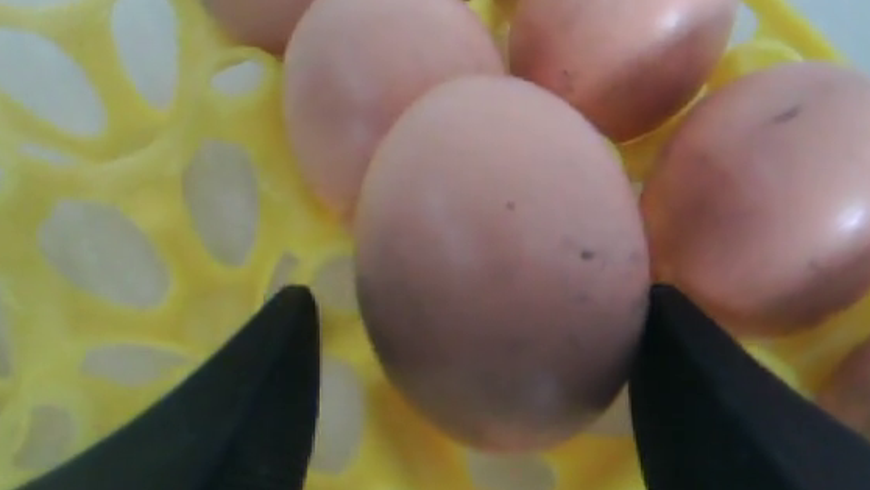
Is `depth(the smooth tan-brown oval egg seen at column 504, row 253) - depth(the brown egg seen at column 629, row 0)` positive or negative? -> Negative.
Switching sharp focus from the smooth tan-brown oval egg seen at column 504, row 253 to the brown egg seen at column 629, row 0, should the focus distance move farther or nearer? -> Farther.
